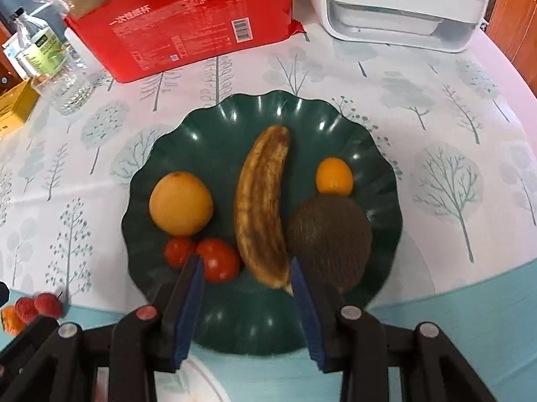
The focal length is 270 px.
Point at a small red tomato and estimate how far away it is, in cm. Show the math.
Position in the image: (223, 262)
Edge pixels: (211, 238), (227, 280)
Size in the image = sqrt((227 - 211)^2 + (280 - 238)^2) = 45 px
Real size ≈ 3.5 cm
Depth = focal length * real size / size in the image = 270 * 3.5 / 45 = 21.0 cm
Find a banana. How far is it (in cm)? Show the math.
Position in the image: (257, 198)
Edge pixels: (234, 206), (279, 207)
Size in the image = sqrt((279 - 234)^2 + (207 - 206)^2) = 45 px
Real size ≈ 3.4 cm
Depth = focal length * real size / size in the image = 270 * 3.4 / 45 = 20.4 cm
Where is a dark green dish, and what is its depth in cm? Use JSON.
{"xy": [247, 318], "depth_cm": 19.3}
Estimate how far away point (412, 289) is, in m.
0.186
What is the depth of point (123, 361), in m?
0.055
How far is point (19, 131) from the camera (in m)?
0.402
